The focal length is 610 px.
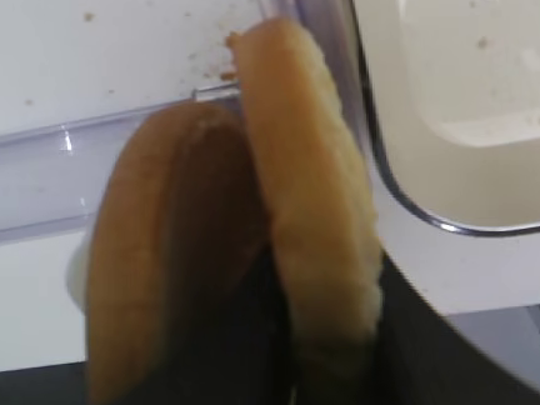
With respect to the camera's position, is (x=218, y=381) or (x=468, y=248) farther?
(x=468, y=248)

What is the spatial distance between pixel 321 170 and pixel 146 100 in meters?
0.09

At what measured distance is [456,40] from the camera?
14.3 centimetres

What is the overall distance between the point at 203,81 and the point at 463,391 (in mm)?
112

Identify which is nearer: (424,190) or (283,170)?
(283,170)

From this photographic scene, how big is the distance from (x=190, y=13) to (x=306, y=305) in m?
0.09

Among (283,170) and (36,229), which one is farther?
(36,229)

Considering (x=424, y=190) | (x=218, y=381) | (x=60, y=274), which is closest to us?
(x=218, y=381)

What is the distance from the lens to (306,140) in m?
0.09

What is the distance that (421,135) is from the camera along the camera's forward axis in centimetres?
15.9

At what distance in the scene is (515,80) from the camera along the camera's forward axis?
148mm

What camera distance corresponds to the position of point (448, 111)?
0.16 metres

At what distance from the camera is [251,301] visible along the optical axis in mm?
94

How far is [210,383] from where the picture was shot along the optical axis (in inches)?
2.90

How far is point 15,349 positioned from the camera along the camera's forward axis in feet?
0.79

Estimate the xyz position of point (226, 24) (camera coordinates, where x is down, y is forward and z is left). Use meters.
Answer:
(-0.044, 0.149, 0.011)

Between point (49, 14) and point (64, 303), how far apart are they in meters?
0.11

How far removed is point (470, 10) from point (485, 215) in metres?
0.05

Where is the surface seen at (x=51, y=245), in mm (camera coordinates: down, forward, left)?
(13, 204, 69)

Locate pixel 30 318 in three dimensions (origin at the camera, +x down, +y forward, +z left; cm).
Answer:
(4.0, 22.9, 8.3)

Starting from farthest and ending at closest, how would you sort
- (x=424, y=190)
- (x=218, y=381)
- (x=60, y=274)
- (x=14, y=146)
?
(x=60, y=274)
(x=14, y=146)
(x=424, y=190)
(x=218, y=381)

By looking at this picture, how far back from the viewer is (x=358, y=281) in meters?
0.09

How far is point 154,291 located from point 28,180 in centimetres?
10.8
